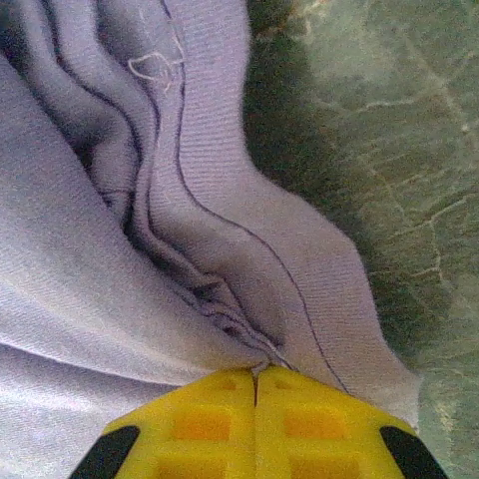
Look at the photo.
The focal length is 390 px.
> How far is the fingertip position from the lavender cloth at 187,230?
0.044 m
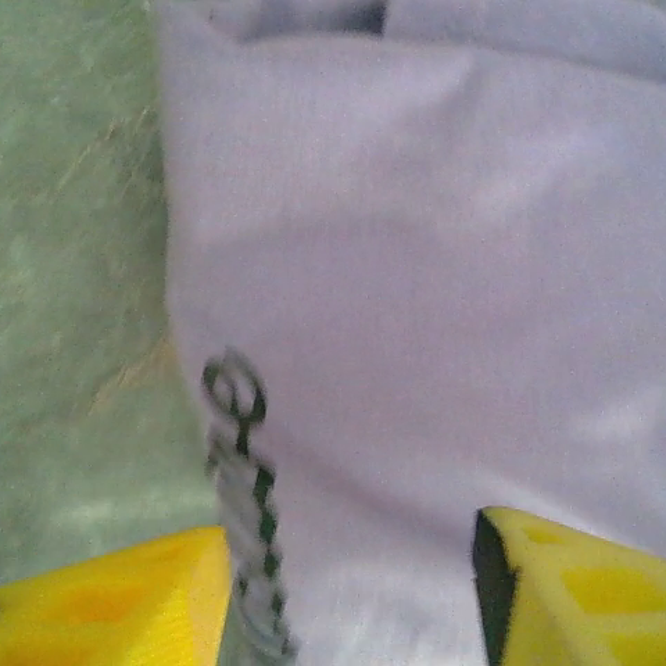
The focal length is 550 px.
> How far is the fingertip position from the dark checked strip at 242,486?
0.075 m
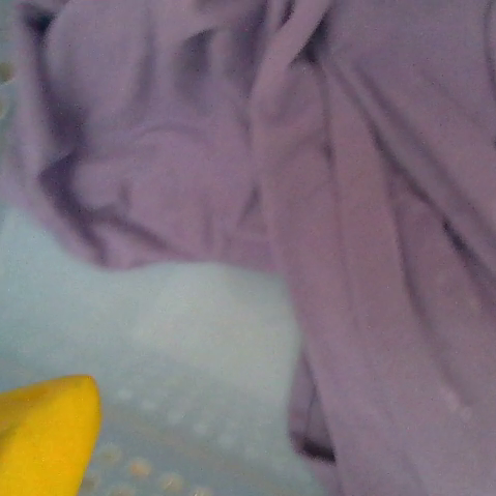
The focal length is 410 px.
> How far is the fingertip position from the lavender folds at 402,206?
0.064 m
